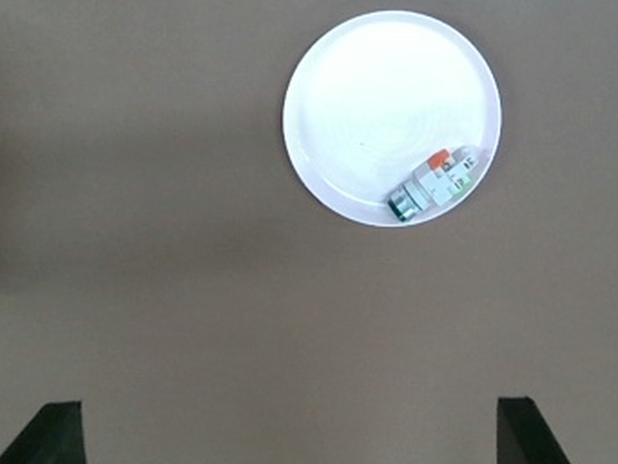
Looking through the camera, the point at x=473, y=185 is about 59.1 centimeters away.
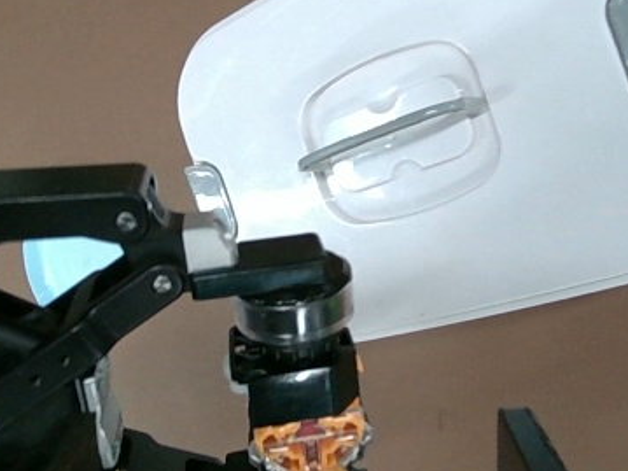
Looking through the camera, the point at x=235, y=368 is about 25.2 centimeters away.
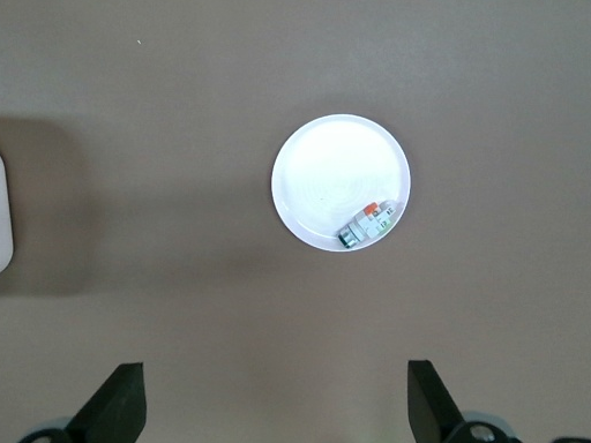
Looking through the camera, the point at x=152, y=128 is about 60.2 centimeters away.
